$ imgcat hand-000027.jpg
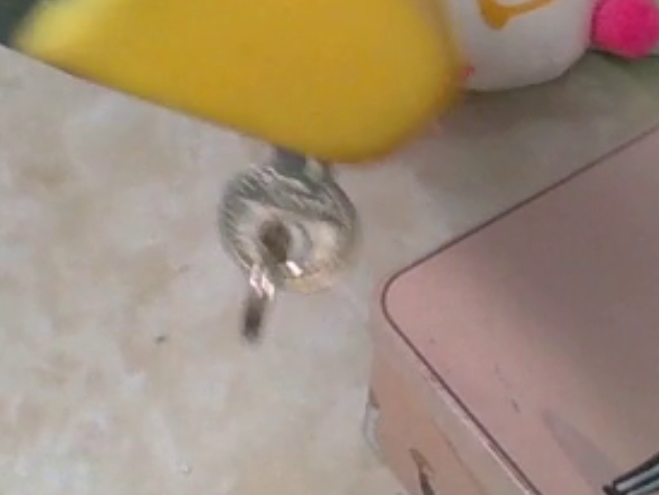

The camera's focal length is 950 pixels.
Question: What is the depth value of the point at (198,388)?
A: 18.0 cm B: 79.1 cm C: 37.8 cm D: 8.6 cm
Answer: C

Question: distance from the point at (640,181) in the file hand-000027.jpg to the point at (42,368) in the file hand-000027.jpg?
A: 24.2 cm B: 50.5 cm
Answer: A

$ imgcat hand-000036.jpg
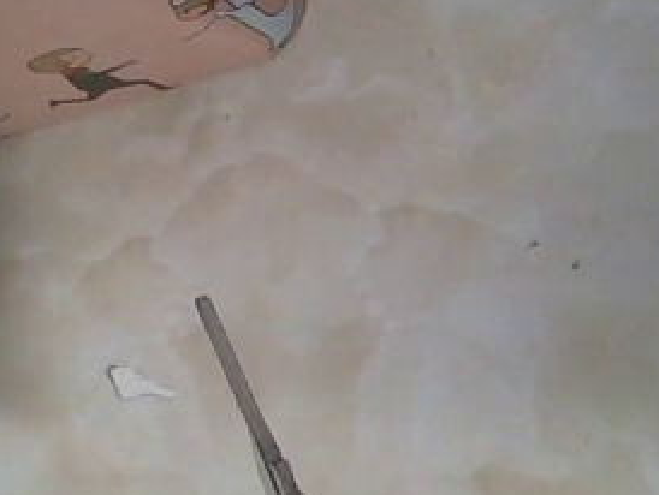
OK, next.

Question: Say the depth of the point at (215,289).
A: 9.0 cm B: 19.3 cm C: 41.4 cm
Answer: B

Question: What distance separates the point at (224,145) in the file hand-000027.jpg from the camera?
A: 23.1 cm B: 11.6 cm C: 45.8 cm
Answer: C

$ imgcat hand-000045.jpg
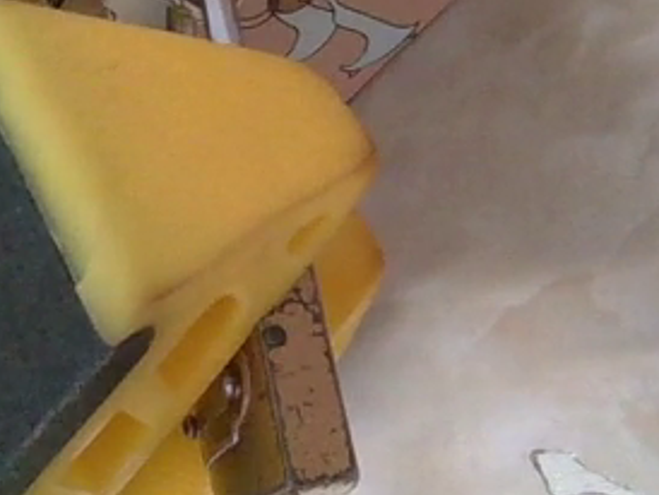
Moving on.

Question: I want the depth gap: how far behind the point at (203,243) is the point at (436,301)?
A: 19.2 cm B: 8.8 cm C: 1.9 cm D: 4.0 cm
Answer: B

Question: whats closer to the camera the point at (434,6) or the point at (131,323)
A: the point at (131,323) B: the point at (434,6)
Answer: A

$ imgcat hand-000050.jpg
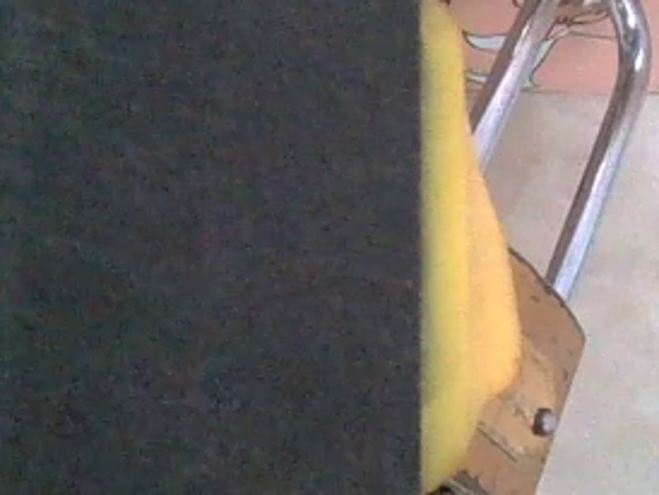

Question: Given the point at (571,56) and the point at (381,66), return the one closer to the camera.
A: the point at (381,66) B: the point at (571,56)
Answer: A

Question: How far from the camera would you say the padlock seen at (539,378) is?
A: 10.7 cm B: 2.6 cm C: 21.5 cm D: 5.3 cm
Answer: A

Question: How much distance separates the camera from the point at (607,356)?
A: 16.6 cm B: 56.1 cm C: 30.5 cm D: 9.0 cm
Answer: A

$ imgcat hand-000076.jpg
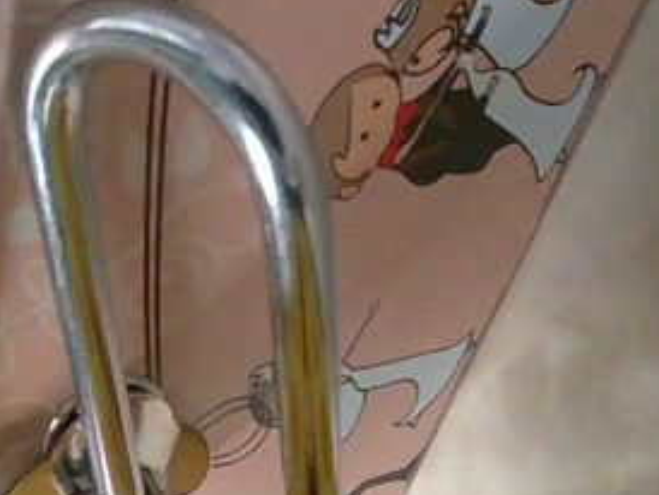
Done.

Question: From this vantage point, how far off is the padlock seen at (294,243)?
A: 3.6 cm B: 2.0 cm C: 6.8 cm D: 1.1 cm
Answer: C

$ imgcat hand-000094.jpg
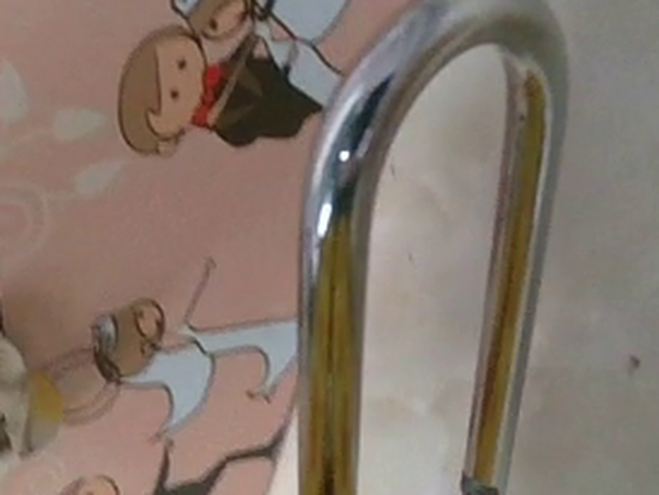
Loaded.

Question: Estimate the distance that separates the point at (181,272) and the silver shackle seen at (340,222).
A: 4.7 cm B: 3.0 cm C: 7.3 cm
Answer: A

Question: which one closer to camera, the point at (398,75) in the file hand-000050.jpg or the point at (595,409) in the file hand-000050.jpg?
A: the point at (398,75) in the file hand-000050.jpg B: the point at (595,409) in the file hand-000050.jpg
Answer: A

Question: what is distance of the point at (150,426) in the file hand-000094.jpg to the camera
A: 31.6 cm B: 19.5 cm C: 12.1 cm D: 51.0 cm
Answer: C

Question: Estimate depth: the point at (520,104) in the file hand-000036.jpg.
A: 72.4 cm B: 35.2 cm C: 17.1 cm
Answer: C

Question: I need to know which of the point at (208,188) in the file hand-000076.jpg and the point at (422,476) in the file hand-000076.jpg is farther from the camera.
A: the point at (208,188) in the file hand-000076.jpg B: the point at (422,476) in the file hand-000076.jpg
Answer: B

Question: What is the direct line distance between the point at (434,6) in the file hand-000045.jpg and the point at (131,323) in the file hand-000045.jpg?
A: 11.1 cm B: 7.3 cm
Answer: A

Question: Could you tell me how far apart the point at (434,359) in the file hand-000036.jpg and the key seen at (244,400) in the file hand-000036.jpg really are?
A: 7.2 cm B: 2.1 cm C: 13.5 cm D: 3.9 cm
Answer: D

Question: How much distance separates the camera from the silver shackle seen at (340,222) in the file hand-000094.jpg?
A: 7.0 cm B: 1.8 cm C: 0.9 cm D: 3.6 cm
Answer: A

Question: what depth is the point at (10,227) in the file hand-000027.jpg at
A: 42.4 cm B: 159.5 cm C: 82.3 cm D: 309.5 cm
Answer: A

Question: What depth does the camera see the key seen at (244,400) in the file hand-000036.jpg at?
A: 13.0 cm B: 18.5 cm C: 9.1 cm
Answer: B

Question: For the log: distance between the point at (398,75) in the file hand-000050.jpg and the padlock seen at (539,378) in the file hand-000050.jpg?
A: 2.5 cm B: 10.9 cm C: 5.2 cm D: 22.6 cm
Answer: C

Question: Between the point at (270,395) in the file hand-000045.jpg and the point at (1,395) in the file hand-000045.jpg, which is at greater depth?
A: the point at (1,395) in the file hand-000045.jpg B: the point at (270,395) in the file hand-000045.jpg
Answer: B

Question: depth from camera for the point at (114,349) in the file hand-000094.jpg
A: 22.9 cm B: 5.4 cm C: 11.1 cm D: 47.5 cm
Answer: C

